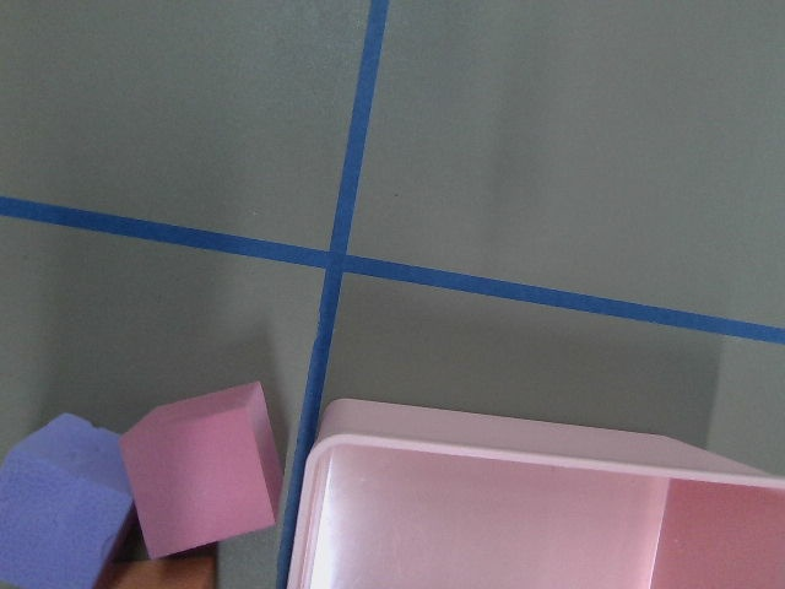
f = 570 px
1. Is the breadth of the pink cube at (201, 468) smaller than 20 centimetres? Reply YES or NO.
YES
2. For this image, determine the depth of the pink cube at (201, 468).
10.4 inches
